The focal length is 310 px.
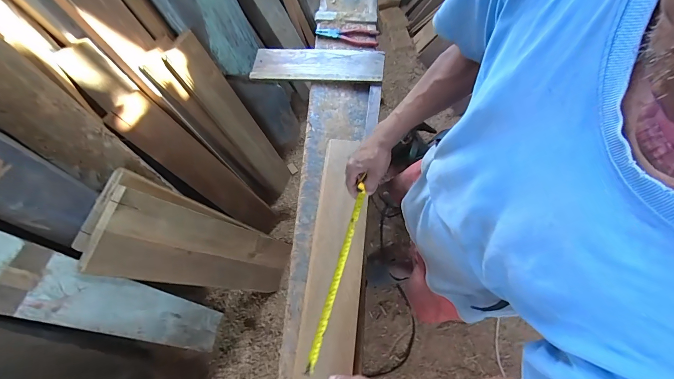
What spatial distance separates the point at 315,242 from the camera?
732 mm

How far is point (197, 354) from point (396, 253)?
2.725 feet

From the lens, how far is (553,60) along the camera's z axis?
22.6cm

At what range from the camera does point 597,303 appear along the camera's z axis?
21.7 cm

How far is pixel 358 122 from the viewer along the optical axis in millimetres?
892

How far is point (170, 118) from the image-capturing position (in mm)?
893

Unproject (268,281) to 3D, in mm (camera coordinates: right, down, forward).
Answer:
(-249, 335, 1146)

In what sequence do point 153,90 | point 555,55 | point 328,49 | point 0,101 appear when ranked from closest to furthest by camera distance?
point 555,55 < point 0,101 < point 153,90 < point 328,49

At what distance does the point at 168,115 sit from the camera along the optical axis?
2.895 feet

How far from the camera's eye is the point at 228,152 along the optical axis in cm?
107.6

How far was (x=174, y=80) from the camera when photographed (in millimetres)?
842

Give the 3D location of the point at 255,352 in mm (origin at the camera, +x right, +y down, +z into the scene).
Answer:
(-277, 554, 1069)

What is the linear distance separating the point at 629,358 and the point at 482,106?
0.752ft

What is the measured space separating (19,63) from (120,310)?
21.71 inches

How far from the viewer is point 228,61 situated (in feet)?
3.314

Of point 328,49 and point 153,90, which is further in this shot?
point 328,49

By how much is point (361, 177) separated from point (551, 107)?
44.9 centimetres

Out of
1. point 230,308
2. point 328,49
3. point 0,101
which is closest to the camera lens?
point 0,101

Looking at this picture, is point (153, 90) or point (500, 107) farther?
point (153, 90)

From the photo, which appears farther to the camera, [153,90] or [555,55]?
[153,90]

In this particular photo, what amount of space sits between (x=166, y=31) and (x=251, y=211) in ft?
2.090

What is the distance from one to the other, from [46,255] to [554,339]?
2.733ft

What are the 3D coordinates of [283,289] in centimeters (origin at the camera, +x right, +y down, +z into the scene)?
(-20.5, 38.5, 120.4)
